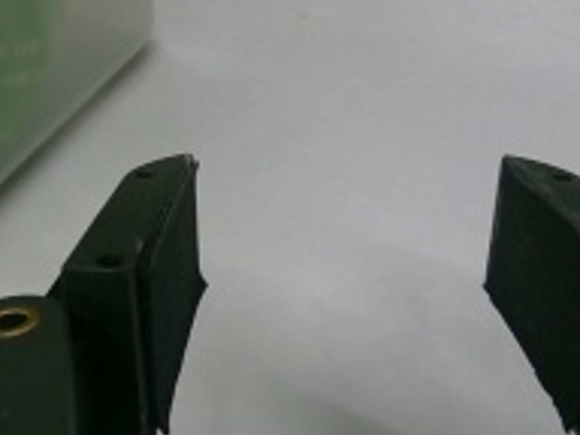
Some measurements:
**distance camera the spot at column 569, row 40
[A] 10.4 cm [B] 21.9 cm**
[B] 21.9 cm

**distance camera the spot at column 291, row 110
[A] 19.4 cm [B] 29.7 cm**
[A] 19.4 cm

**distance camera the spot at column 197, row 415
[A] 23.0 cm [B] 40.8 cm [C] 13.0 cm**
[C] 13.0 cm

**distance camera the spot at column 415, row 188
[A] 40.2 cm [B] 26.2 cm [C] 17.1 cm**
[C] 17.1 cm

